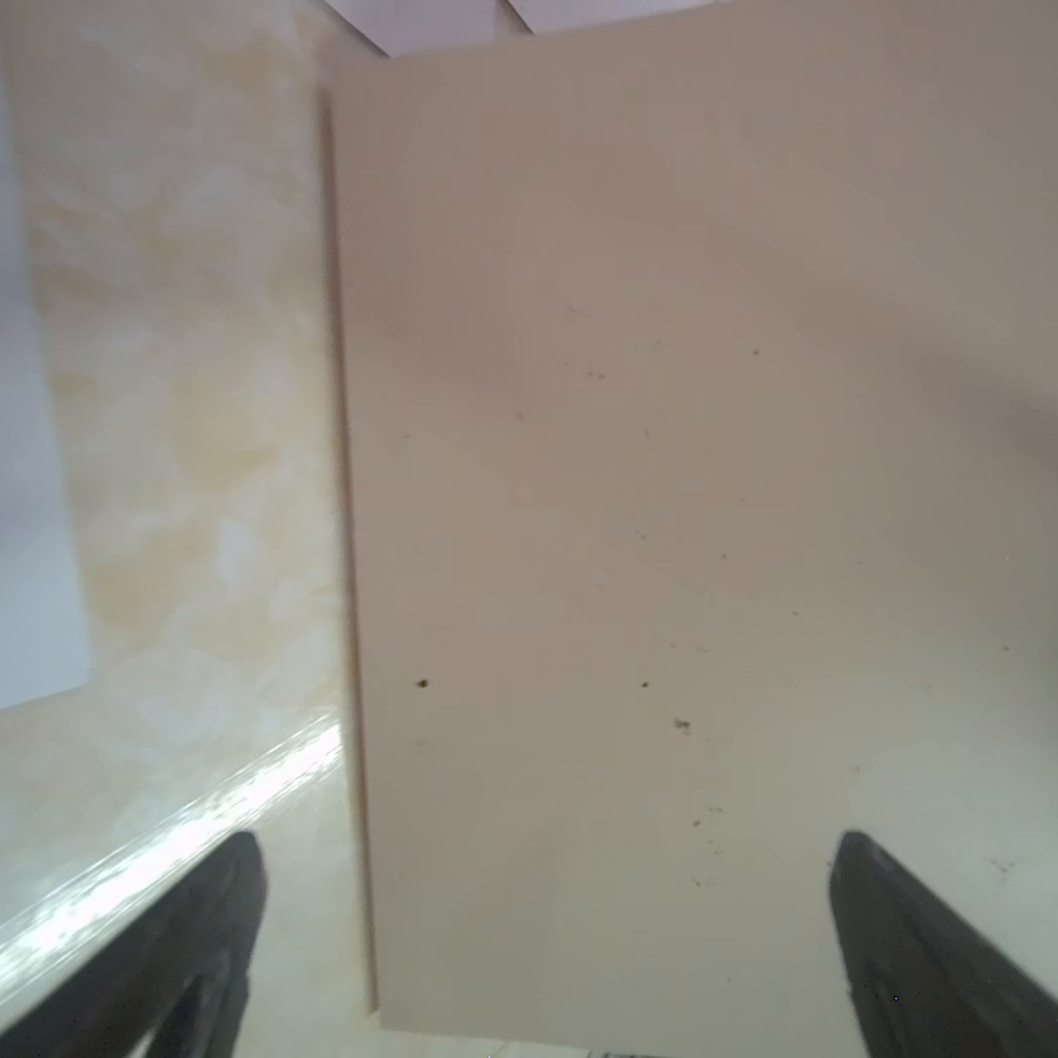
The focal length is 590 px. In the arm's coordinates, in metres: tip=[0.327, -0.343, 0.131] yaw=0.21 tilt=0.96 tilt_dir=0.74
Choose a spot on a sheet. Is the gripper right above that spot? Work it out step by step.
Sheet: pixel (778, 273)
Going straight down, the gripper lands at: (207, 709)
Gap right in the image ≈ 0.099 m
Gap up in the image ≈ 0.115 m
Image right, in the arm's axes = (cos(yaw), sin(yaw)) = (cos(0.21), sin(0.21)) = (0.978, 0.208)
Image up, in the arm's axes = (-sin(yaw), cos(yaw)) = (-0.208, 0.978)
Move = gap right * image right + gap up * image up = 0.099 * (0.978, 0.208) + 0.115 * (-0.208, 0.978) = (0.073, 0.133) m
Target = tip + move = (0.327, -0.343) + (0.073, 0.133) = (0.400, -0.210) m
Length of the move = sqrt(0.073^2 + 0.133^2) = 0.152 m
Lined up (within 0.02 m)? 0.152 >= 0.02, so no
